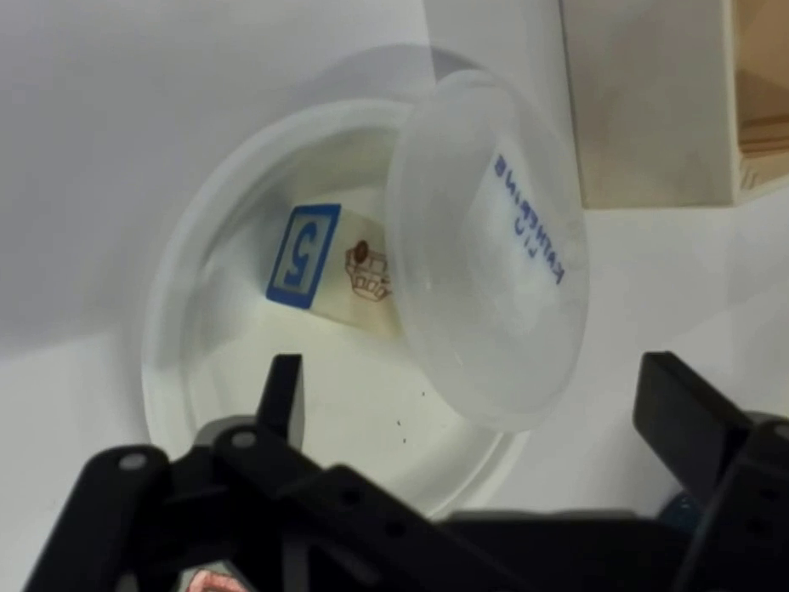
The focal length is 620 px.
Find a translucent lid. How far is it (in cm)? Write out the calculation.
Location: (485, 235)
Endpoints: (470, 71), (503, 430)
Apparent size = sqrt((503 - 470)^2 + (430 - 71)^2) = 361 px
True size: about 12.1 cm
Depth = focal length * true size / apparent size = 620 * 12.1 / 361 = 20.8 cm
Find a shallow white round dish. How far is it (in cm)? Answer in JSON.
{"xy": [383, 426], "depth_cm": 20.5}
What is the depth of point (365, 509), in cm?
8.9
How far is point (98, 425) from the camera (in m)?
0.16
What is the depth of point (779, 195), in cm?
35.2
